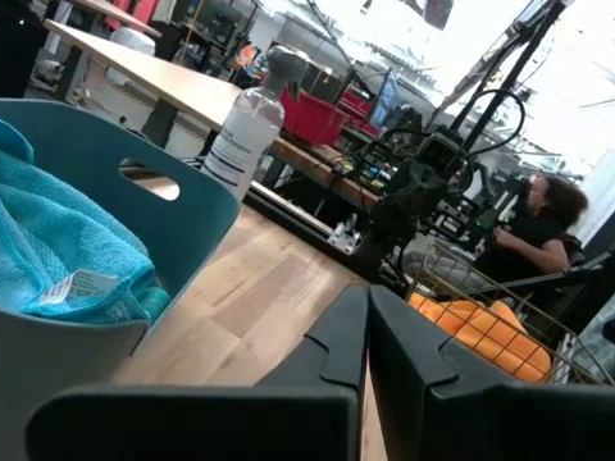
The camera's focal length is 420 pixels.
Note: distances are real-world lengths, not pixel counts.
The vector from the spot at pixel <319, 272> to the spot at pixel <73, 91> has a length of 348.7 centimeters.
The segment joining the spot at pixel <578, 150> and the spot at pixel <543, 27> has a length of 369.8 centimeters.
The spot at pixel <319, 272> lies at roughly 68.3 centimeters from the camera.
